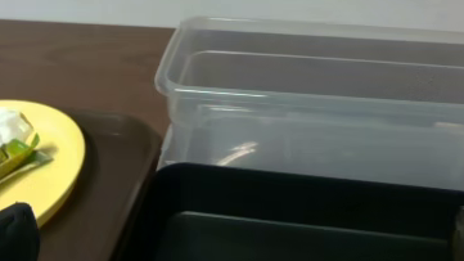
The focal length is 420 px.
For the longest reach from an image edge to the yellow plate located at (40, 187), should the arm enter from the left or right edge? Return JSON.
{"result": "right"}
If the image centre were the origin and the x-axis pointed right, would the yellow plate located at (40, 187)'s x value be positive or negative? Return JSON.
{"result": "negative"}
